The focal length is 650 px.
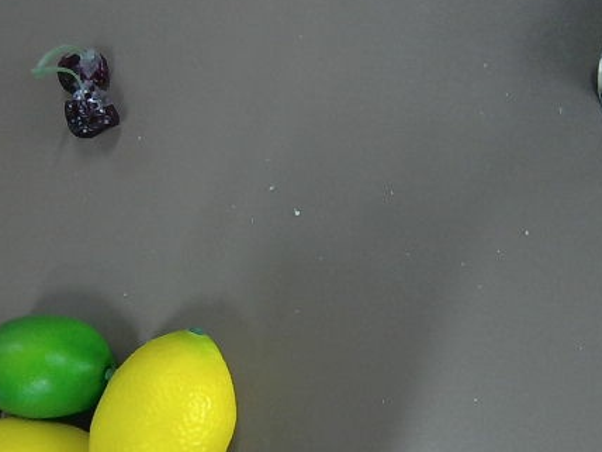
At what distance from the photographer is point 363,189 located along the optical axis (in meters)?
0.338

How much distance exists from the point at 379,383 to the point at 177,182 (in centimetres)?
15.4

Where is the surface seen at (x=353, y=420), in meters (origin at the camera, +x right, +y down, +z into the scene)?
(0.027, 0.100, 0.331)

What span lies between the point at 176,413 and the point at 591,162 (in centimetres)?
23.0

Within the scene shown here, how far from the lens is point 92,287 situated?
37.2 cm

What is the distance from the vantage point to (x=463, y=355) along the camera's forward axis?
31.9 cm

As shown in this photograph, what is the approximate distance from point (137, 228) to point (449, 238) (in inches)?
6.75

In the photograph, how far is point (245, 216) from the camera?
1.158ft

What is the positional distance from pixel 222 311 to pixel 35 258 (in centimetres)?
11.7

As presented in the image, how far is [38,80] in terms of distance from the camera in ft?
1.280

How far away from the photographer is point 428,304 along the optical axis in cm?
32.6

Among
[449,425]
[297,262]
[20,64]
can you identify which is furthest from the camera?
[20,64]

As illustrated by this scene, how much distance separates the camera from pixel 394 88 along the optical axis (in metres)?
0.338

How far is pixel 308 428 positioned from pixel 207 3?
0.237 m

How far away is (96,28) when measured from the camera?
0.383 metres

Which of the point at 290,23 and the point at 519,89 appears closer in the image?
the point at 519,89

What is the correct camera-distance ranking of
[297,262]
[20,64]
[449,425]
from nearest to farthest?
1. [449,425]
2. [297,262]
3. [20,64]

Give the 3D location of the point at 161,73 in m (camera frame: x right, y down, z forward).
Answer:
(-0.078, -0.085, 0.371)

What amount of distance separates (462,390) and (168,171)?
0.196m

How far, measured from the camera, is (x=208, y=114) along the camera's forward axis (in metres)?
0.362

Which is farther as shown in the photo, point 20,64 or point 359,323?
point 20,64

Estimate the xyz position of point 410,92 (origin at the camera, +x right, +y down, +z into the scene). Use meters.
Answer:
(0.056, -0.069, 0.335)

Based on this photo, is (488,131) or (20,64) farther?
(20,64)
